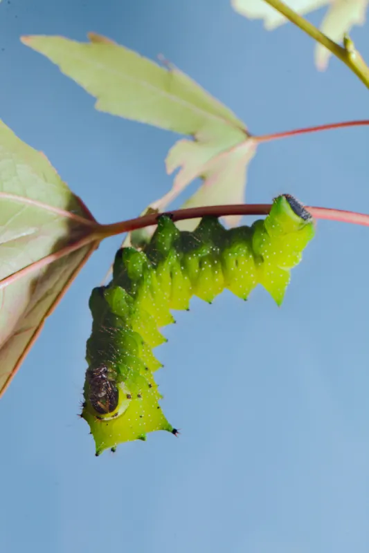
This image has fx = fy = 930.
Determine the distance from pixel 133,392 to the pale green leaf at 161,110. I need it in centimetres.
My estimate is 5.4 centimetres.
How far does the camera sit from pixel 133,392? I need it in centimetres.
It's about 16.2 centimetres away.
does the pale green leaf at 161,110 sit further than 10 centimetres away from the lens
Yes.
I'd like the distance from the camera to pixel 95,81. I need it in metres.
It's roughly 0.173 metres from the lens.
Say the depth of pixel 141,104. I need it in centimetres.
Its depth is about 17.6 centimetres.
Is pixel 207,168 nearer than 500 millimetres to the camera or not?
Yes.
